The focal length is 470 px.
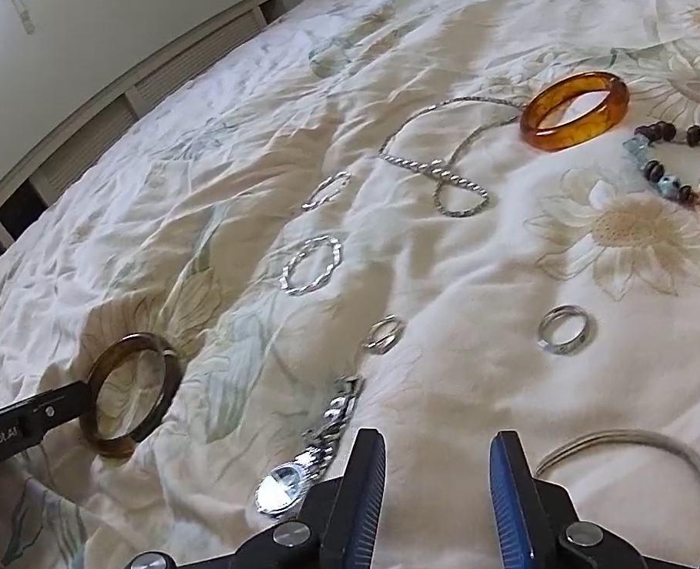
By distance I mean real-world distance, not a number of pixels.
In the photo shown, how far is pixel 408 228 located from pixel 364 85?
0.182 m

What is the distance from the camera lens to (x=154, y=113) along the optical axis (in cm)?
94.3

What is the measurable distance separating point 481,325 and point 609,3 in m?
0.470

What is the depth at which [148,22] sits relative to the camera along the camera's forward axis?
1.443 meters

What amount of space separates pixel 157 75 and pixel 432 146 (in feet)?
5.300

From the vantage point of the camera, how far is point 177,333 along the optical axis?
26.5cm

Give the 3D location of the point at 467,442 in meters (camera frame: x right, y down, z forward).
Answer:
(0.039, 0.053, 0.151)

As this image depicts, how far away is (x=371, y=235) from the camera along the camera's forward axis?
253 millimetres

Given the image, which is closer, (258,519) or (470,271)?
(258,519)

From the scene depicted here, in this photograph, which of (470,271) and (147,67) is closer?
(470,271)

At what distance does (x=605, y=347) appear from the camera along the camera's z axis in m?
0.152

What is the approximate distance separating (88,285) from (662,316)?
383mm

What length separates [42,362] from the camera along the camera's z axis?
0.992ft

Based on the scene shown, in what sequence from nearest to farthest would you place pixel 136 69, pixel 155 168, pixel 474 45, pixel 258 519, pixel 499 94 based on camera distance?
1. pixel 258 519
2. pixel 499 94
3. pixel 474 45
4. pixel 155 168
5. pixel 136 69

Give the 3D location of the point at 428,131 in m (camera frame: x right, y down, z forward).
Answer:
(0.051, -0.106, 0.312)

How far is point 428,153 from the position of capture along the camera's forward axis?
293mm

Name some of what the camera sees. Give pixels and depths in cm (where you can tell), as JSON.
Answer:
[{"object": "amber bangle", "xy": [575, 108]}, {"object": "silver chain", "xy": [434, 168]}, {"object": "bead bracelet", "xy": [686, 168]}, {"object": "thin silver bangle", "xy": [637, 436]}, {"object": "watch", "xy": [317, 443], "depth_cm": 18.0}]

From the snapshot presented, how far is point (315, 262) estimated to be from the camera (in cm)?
26.1
